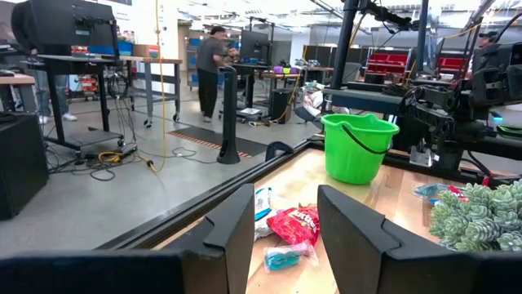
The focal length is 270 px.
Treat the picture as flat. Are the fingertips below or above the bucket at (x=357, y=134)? below
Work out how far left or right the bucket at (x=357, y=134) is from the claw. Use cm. 17.3 centimetres right
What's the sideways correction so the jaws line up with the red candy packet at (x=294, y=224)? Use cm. 3.4 centimetres right
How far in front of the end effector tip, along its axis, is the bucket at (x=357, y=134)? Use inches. 15.8 inches
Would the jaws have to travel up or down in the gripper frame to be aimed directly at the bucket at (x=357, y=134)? down
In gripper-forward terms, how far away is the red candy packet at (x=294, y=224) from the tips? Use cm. 22.6 centimetres
